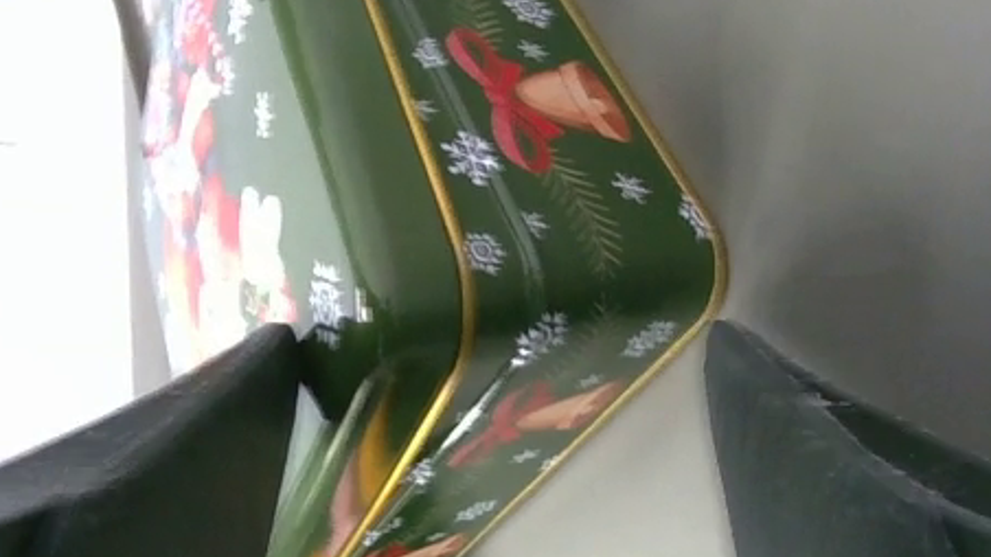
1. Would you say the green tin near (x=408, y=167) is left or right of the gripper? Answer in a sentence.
In the photo, the green tin near (x=408, y=167) is found to the left of the gripper.
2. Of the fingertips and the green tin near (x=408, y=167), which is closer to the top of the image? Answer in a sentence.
The green tin near (x=408, y=167) is closer to the top edge than the fingertips.
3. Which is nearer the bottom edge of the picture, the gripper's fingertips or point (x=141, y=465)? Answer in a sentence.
Point (x=141, y=465) is nearer the bottom of the picture than the gripper's fingertips.
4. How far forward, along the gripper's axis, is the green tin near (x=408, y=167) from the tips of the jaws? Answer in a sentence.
The along-axis distance from the fingertips to the green tin near (x=408, y=167) works out to 1.2 cm.
